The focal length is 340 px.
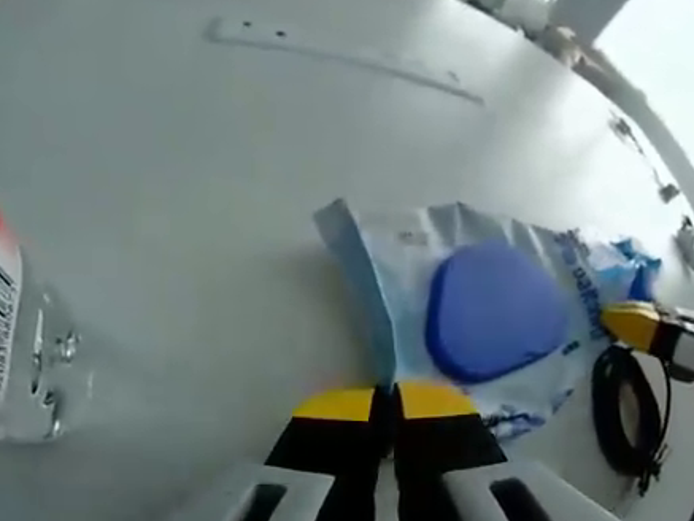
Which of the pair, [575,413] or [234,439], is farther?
[575,413]

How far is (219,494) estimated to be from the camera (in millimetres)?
54

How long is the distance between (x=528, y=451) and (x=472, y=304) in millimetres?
91

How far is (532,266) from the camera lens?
0.645 feet

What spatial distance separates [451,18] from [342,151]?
0.558 meters

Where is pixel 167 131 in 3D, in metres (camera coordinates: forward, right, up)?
(0.162, -0.103, 0.071)

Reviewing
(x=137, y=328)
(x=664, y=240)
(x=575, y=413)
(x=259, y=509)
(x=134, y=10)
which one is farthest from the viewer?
(x=664, y=240)

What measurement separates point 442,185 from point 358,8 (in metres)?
0.316

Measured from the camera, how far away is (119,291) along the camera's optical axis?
4.60 inches

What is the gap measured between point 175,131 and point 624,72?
2724mm

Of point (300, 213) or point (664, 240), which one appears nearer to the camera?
point (300, 213)

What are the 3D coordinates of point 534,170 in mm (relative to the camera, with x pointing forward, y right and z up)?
(290, 185, 88)

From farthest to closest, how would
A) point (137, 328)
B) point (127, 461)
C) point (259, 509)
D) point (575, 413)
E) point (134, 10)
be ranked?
point (134, 10)
point (575, 413)
point (137, 328)
point (127, 461)
point (259, 509)

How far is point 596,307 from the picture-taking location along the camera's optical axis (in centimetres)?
19.7

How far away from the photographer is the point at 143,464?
9.0 centimetres

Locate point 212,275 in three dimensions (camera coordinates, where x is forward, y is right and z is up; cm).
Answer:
(13.6, -5.8, -0.7)

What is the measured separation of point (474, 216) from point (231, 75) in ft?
0.625

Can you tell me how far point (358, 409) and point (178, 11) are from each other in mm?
350

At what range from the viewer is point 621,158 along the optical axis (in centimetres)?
53.6

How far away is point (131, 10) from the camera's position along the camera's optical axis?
0.209 metres

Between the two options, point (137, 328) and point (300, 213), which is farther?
point (300, 213)

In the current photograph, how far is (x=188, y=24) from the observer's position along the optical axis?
0.220 m

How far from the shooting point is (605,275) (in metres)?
0.209
